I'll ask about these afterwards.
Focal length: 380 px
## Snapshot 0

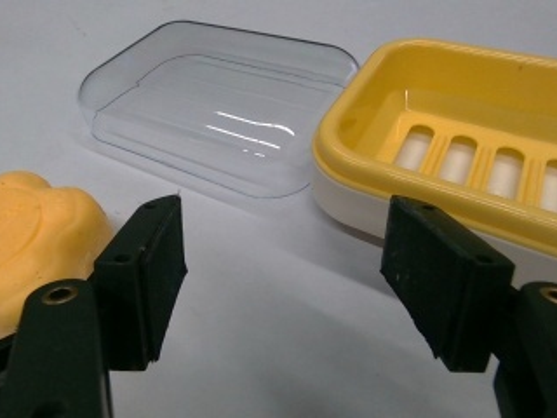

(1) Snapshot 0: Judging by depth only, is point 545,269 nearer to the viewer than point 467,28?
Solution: yes
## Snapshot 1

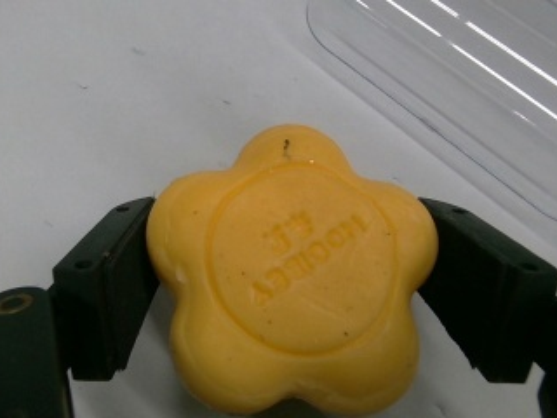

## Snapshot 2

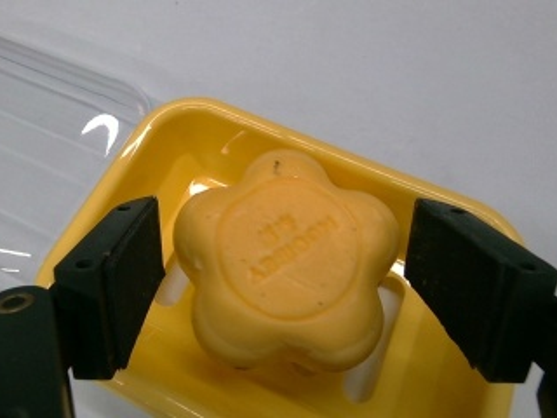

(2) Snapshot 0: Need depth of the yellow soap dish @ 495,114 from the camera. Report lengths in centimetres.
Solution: 16.7 centimetres
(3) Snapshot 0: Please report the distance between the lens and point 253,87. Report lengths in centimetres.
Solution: 21.5 centimetres
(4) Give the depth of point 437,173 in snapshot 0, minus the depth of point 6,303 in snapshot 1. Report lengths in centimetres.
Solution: 9.5 centimetres
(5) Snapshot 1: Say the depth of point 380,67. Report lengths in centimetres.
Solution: 13.7 centimetres
